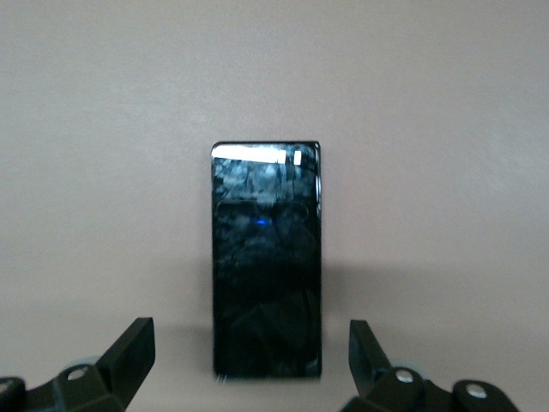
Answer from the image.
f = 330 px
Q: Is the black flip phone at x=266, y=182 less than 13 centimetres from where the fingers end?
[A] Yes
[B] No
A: A
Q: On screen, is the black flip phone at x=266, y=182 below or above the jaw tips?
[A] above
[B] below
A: A
